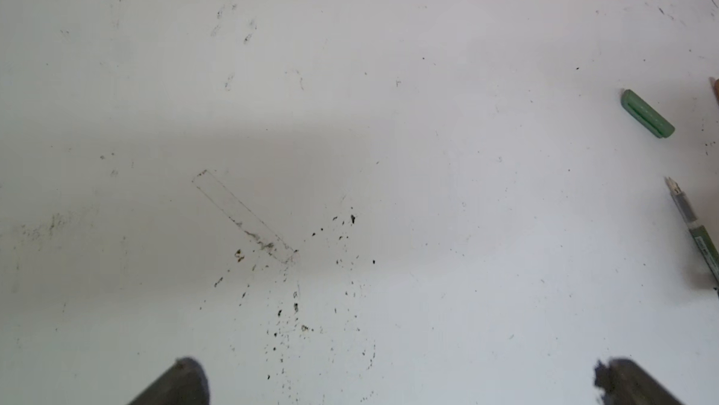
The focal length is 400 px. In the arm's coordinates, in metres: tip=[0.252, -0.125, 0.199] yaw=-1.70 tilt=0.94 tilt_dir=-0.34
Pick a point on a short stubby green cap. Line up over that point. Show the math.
Short stubby green cap: pixel (647, 114)
Spot straight below the gripper: (321, 370)
Gap right in the image ≈ 0.298 m
Gap up in the image ≈ 0.209 m
Image right, in the arm's axes = (cos(yaw), sin(yaw)) = (cos(-1.70), sin(-1.70)) = (-0.129, -0.992)
Image up, in the arm's axes = (-sin(yaw), cos(yaw)) = (0.992, -0.129)
Move = gap right * image right + gap up * image up = 0.298 * (-0.129, -0.992) + 0.209 * (0.992, -0.129) = (0.169, -0.323) m
New position = tip + move = (0.252, -0.125) + (0.169, -0.323) = (0.421, -0.448) m
Length of the move = sqrt(0.169^2 + (-0.323)^2) = 0.365 m
Lined up to begin with (within 0.02 m)? 0.365 >= 0.02, so no
